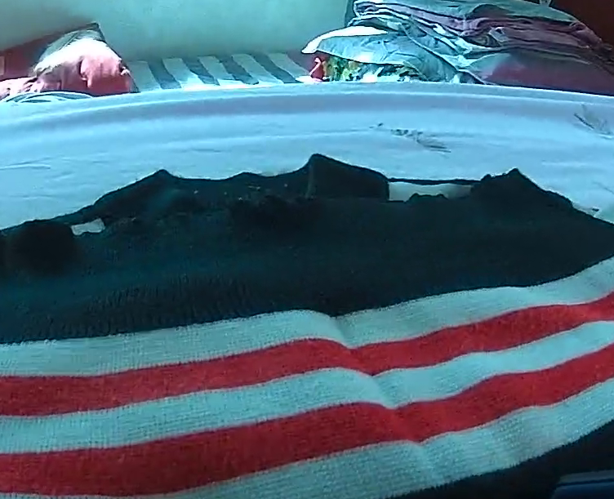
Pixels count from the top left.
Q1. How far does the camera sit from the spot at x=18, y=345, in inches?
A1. 8.2 inches.

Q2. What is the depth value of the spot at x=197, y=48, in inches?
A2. That's 72.5 inches.

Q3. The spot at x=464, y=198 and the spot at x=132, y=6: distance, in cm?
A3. Roughly 166.4 centimeters.

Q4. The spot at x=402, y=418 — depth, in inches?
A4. That's 7.6 inches.

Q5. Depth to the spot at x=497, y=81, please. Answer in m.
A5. It's 1.041 meters away.

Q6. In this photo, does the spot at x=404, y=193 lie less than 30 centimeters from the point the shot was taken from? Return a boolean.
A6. false

